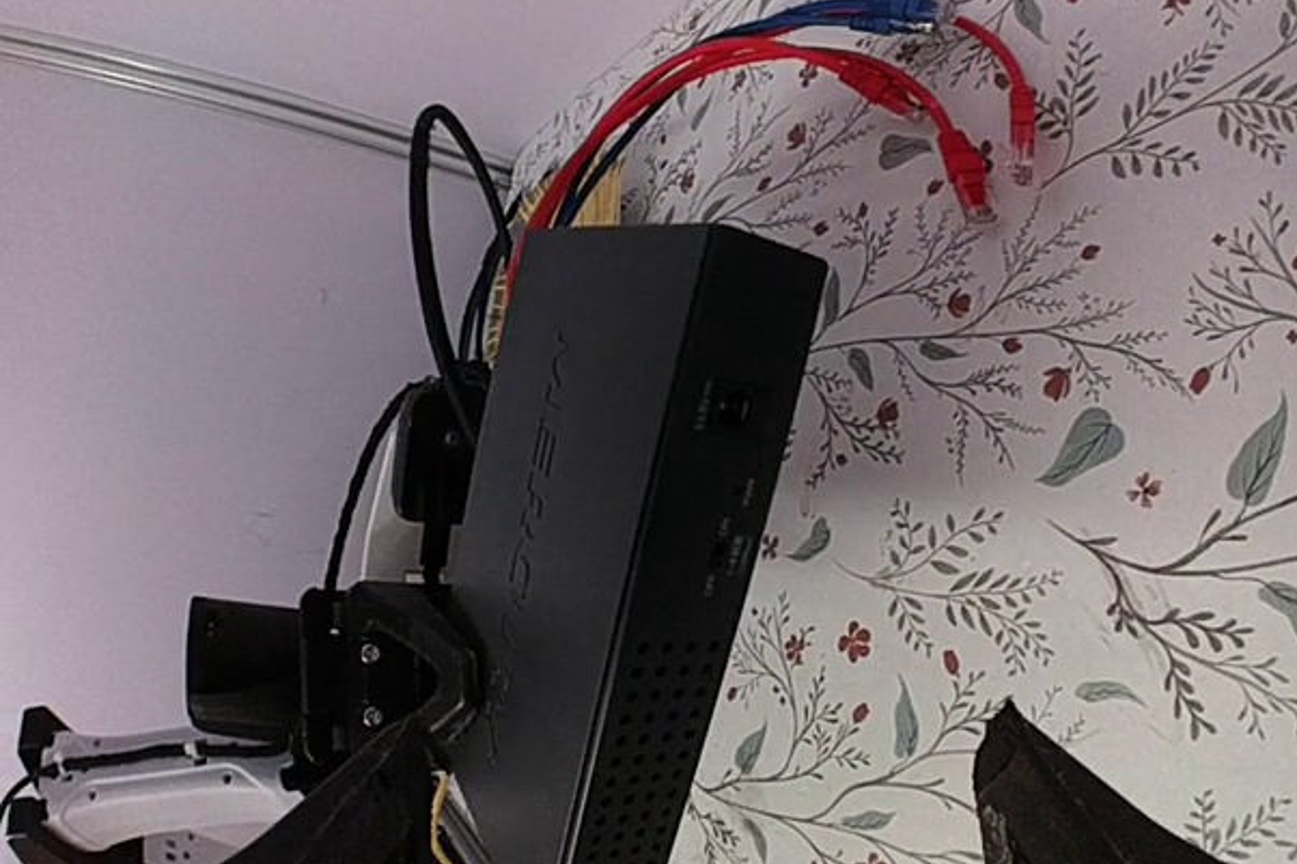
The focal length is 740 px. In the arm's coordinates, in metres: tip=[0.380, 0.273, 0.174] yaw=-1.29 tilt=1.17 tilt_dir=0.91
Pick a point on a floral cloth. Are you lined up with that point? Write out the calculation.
Floral cloth: pixel (1080, 483)
Spot straight below the gripper: (1146, 676)
Offset right in the image ≈ -0.013 m
Offset up in the image ≈ 0.065 m
Image right, in the arm's axes = (cos(yaw), sin(yaw)) = (cos(-1.29), sin(-1.29)) = (0.277, -0.961)
Image up, in the arm's axes = (-sin(yaw), cos(yaw)) = (0.961, 0.277)
Move = offset right · image right + offset up · image up = -0.013 · (0.277, -0.961) + 0.065 · (0.961, 0.277) = (0.059, 0.030) m
New position = tip + move = (0.380, 0.273) + (0.059, 0.030) = (0.439, 0.303) m
Length of the move = √(0.059² + 0.030²) = 0.066 m
Lined up (within 0.02 m)? 0.066 ≥ 0.02, so no
